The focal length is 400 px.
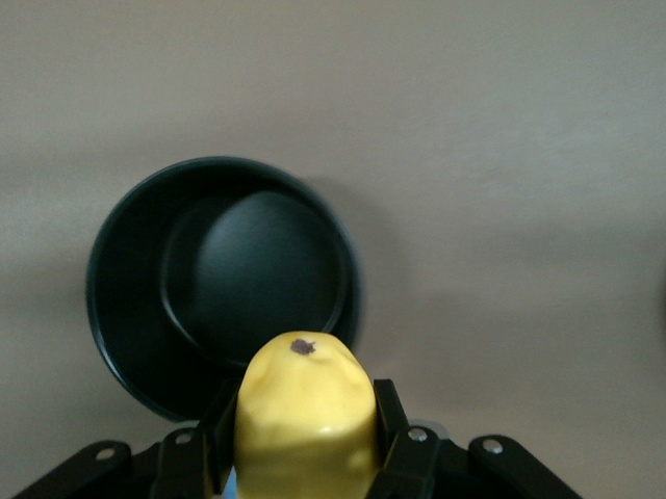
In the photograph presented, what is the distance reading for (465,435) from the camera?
1.076ft

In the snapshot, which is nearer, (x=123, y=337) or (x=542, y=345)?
(x=123, y=337)

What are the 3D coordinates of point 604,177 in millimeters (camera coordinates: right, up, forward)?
(208, 57, 309)

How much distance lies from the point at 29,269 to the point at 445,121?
1.174 feet

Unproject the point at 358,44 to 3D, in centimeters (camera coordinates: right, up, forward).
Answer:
(1.8, 15.9, 30.8)

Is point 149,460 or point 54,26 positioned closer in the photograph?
point 149,460

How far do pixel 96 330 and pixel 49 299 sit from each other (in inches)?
4.88

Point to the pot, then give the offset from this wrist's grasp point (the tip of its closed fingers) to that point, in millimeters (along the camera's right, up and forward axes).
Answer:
(224, 282), offset (-79, 35, 161)

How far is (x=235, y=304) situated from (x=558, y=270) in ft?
0.85

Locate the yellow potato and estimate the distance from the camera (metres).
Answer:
(304, 411), 0.114 metres

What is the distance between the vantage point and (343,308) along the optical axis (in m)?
0.32

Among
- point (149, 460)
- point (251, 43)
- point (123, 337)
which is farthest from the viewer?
point (251, 43)

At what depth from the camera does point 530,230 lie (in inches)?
12.37

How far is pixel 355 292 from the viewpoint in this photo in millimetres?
310

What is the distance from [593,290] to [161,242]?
340mm

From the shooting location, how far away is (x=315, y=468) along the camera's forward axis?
11.1 centimetres

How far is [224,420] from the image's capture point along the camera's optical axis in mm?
128

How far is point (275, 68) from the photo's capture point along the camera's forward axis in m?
0.31

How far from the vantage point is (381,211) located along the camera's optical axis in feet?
1.04
